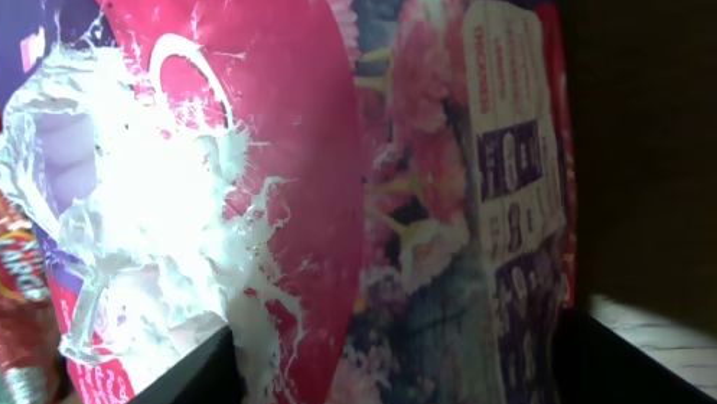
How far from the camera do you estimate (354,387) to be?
0.240 ft

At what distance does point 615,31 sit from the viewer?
8.9cm

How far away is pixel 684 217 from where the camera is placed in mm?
90

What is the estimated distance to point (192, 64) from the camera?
0.08 m

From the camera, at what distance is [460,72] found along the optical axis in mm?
65

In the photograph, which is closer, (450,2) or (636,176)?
(450,2)

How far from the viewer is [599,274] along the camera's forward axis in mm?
102

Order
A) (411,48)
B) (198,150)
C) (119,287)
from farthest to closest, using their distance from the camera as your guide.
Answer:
1. (119,287)
2. (198,150)
3. (411,48)

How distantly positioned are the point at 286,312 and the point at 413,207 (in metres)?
0.03

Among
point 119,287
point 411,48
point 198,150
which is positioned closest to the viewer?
point 411,48

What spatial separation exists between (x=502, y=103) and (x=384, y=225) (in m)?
0.03

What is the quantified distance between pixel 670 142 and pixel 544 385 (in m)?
0.05

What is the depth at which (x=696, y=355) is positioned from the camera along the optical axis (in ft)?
0.31

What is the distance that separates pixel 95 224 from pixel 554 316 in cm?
9.8

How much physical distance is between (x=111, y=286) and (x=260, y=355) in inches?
1.84

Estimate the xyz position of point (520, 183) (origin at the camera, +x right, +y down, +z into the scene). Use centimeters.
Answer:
(2.6, -0.3, 7.2)

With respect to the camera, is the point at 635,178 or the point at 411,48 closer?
the point at 411,48

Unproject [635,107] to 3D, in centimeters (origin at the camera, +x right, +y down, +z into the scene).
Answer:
(5.6, -1.9, 9.0)

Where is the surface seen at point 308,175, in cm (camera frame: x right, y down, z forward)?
(-0.8, -0.4, 7.2)

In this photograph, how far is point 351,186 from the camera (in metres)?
0.07

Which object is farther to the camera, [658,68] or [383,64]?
[658,68]

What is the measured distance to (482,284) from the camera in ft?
0.23

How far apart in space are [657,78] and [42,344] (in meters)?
0.25
